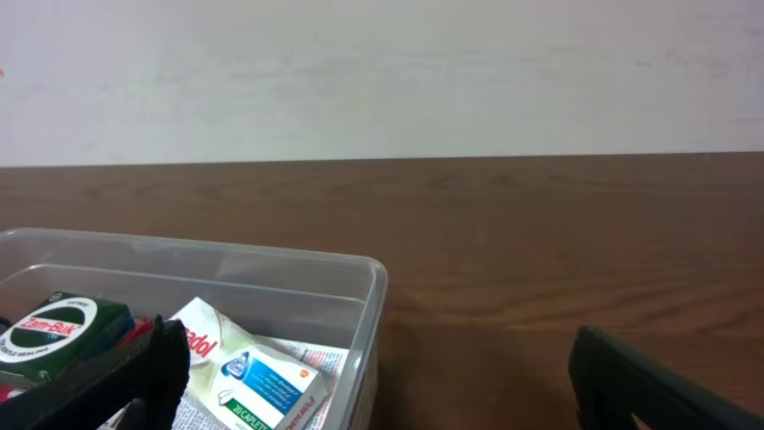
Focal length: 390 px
The straight-line distance between the gripper tips and the container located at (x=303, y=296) is 7.0 inches.
